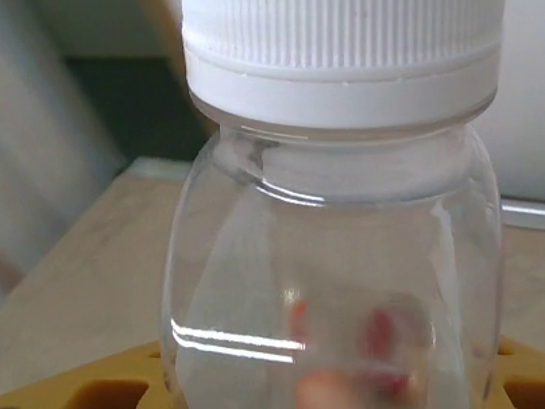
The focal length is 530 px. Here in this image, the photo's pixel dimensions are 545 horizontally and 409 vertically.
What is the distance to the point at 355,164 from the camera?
5.9cm

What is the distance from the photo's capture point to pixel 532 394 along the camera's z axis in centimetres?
7.1

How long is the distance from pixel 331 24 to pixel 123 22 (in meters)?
0.87

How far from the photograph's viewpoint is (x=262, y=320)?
0.06m

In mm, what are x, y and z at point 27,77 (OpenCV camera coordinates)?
(-381, -200, 853)

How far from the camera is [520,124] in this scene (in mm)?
607

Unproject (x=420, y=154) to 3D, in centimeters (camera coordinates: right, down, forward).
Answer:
(1.7, -0.6, 5.8)

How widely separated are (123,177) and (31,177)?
0.14m

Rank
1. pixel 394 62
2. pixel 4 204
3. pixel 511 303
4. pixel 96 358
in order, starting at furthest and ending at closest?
pixel 4 204, pixel 96 358, pixel 511 303, pixel 394 62

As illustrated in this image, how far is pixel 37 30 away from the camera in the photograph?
2.724ft

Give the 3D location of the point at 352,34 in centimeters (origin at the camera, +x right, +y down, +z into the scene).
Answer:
(0.7, -1.6, 4.8)

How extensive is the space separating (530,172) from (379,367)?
0.67 metres

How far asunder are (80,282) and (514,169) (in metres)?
0.61

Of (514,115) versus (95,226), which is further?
(95,226)

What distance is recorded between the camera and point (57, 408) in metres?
0.07

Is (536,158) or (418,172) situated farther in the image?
(536,158)

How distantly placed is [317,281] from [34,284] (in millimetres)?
841

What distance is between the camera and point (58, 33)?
2.995 feet

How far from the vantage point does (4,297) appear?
889mm

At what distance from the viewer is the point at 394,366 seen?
58mm

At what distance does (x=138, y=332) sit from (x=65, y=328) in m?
0.11

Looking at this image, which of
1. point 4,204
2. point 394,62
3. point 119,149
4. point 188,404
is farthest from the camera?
point 119,149

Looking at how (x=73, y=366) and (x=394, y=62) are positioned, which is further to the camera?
(x=73, y=366)
